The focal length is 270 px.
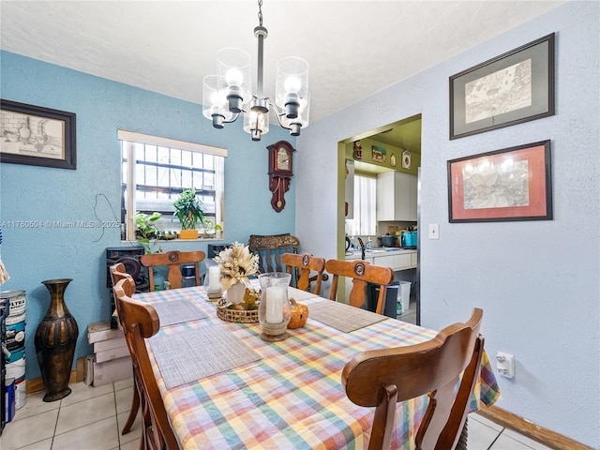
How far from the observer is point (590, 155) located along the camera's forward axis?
150 cm

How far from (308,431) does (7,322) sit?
234cm

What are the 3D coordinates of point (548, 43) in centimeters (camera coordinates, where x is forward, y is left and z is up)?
(161, -146, 106)

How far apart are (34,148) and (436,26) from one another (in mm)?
2998

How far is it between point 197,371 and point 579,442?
2095mm

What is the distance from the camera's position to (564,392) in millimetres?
1553

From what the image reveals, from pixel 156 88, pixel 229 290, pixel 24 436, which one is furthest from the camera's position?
pixel 156 88

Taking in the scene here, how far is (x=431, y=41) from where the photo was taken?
1884 mm

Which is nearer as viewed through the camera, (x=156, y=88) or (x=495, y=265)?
(x=495, y=265)

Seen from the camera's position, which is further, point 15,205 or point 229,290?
point 15,205

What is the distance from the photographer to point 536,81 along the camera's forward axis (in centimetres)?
166

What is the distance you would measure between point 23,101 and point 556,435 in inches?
164

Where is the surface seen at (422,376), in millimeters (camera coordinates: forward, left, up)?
(480, -214, -264)

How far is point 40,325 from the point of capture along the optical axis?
199 centimetres

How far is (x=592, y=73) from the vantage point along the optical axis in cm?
148

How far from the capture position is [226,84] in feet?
4.55

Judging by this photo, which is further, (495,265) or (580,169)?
(495,265)

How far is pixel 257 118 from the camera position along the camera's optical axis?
154 centimetres

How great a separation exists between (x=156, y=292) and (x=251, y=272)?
36.3 inches

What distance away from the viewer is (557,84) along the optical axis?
1592 millimetres

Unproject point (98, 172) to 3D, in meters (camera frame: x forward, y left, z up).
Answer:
(2.36, 1.72, 0.45)

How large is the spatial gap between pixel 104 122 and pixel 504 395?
366 centimetres

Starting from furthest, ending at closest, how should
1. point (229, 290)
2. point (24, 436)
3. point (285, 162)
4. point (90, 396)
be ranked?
1. point (285, 162)
2. point (90, 396)
3. point (24, 436)
4. point (229, 290)
